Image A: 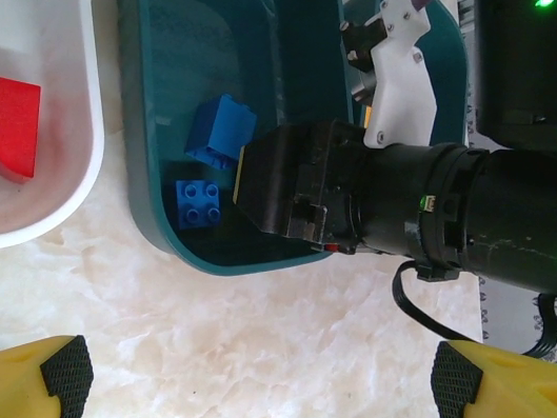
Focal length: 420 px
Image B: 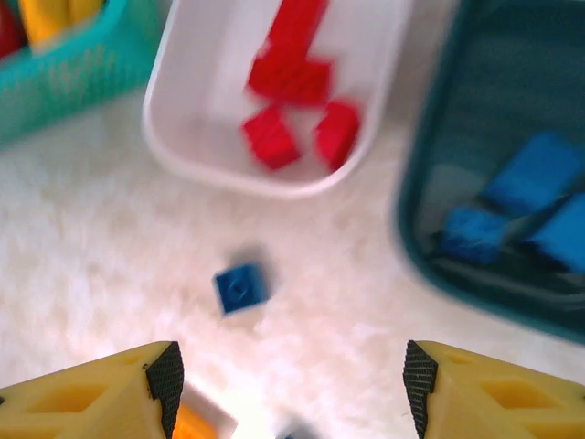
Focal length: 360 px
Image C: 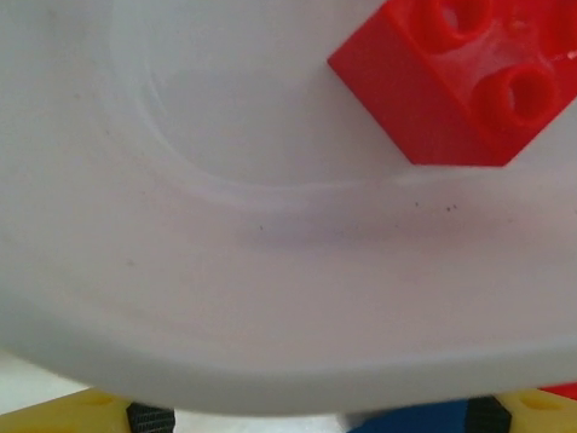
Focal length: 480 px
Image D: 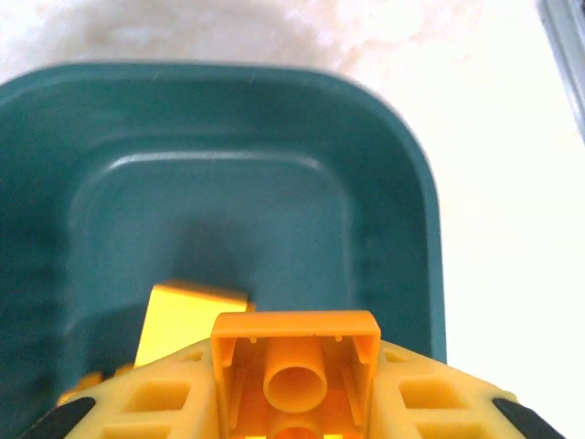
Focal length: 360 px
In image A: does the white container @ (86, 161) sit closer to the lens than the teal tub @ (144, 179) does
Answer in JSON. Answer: {"value": true}
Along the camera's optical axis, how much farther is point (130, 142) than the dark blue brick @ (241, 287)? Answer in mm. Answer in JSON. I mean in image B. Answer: {"value_mm": 64}
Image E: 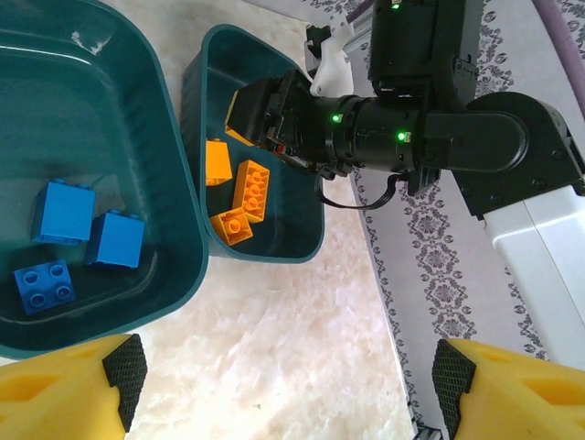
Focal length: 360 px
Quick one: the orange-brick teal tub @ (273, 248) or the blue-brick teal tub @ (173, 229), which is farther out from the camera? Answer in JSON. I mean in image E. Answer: {"value": "orange-brick teal tub"}
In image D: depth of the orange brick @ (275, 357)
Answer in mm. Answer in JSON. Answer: {"value_mm": 73}
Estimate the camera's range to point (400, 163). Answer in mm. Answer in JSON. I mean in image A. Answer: {"value_mm": 196}
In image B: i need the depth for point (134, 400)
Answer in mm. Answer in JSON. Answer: {"value_mm": 67}
